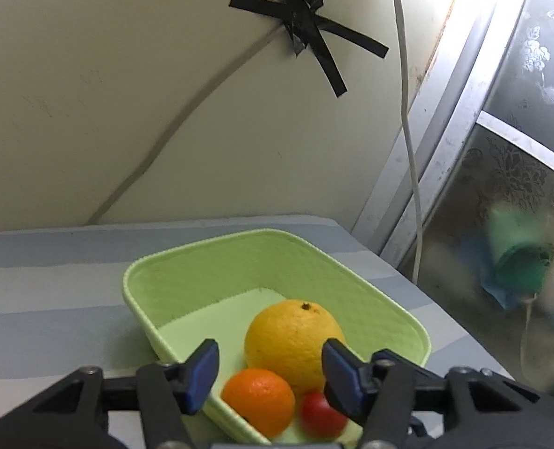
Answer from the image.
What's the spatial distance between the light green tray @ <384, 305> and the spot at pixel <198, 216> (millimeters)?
243 mm

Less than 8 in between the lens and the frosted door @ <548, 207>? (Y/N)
N

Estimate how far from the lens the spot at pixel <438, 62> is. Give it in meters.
0.456 m

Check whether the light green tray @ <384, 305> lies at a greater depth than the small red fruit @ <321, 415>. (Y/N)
Y

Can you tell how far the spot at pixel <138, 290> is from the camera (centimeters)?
20.1 cm

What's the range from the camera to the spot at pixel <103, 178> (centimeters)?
31.6 cm

